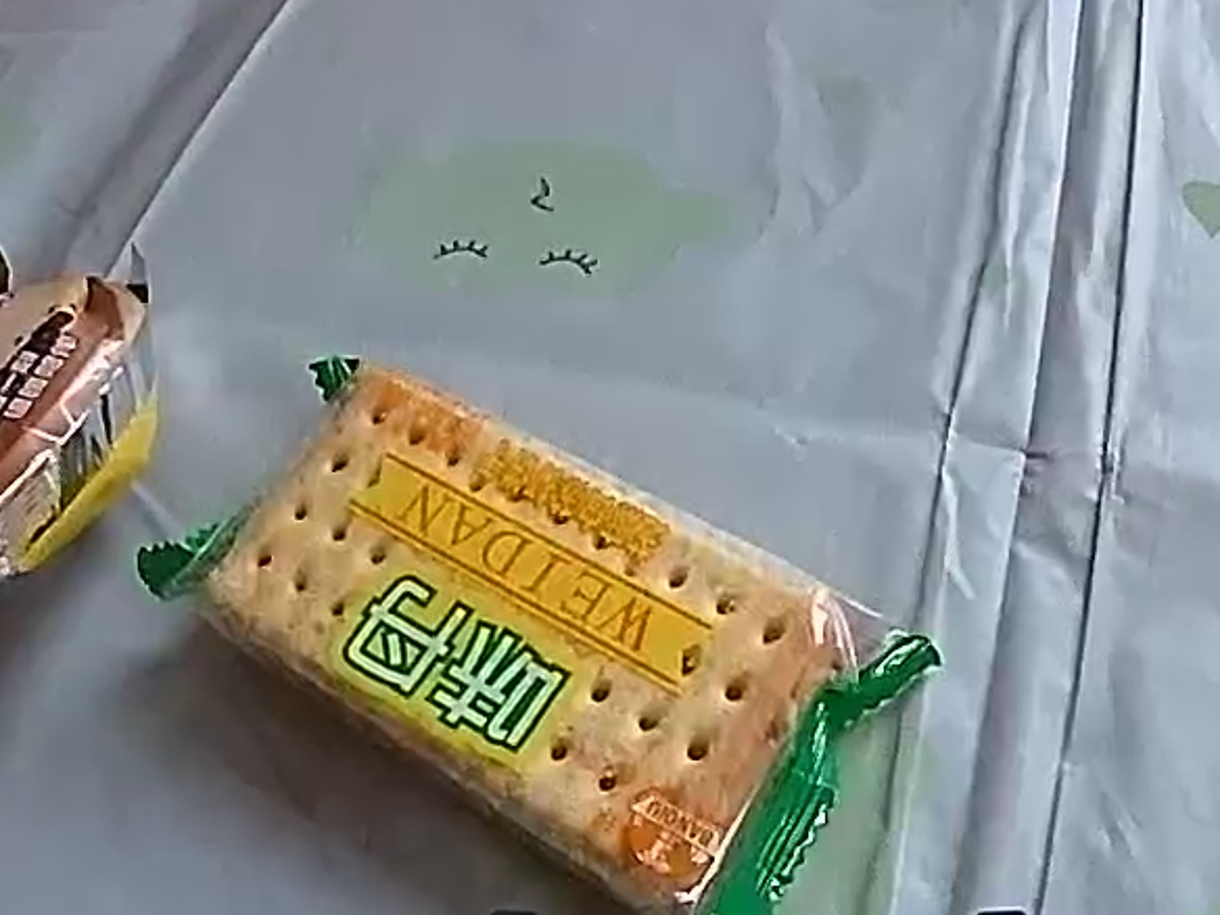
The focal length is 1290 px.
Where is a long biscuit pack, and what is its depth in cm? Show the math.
Position in the image: (602, 665)
Endpoints: (435, 770), (638, 494)
Span in the image = √((638 - 435)² + (770 - 494)²) = 343 px
Real span ≈ 4.8 cm
Depth = focal length · real span / span in the image = 1290 · 4.8 / 343 = 18.1 cm
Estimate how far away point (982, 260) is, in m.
0.22
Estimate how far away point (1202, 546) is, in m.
0.19
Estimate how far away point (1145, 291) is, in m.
0.21
